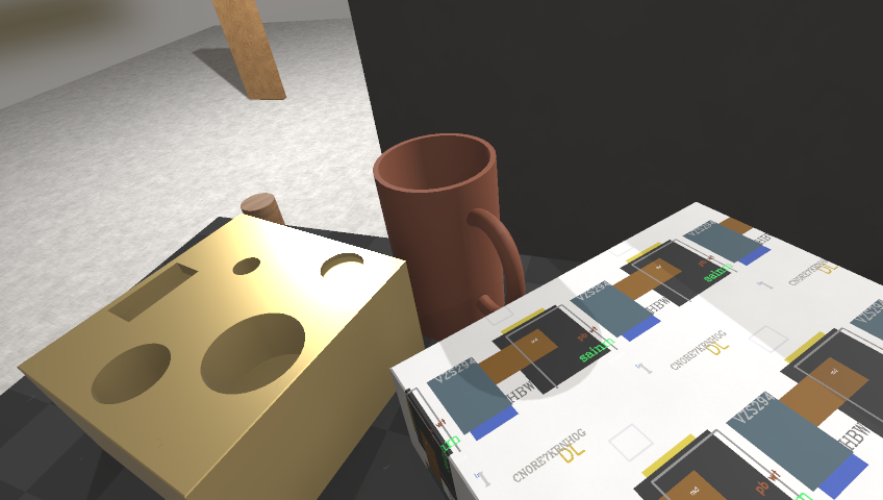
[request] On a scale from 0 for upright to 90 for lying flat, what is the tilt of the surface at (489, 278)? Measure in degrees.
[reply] 0 deg
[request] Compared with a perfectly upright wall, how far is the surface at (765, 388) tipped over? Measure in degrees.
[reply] 90 deg
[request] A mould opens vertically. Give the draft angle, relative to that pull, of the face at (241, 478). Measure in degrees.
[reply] 0 deg
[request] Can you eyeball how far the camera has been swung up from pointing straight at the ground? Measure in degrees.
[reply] 53 deg
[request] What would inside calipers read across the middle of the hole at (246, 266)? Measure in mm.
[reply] 16mm
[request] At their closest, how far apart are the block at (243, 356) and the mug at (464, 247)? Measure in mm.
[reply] 10mm
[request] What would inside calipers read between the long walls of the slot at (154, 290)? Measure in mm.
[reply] 21mm
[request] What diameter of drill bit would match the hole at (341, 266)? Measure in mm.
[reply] 24mm
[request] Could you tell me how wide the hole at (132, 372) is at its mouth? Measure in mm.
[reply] 34mm
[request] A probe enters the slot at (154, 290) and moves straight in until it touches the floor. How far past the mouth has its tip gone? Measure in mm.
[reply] 8mm
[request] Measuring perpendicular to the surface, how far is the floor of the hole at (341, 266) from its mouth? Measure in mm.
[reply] 3mm
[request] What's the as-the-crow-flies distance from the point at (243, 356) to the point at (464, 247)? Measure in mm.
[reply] 129mm
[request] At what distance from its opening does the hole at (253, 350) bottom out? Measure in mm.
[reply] 31mm
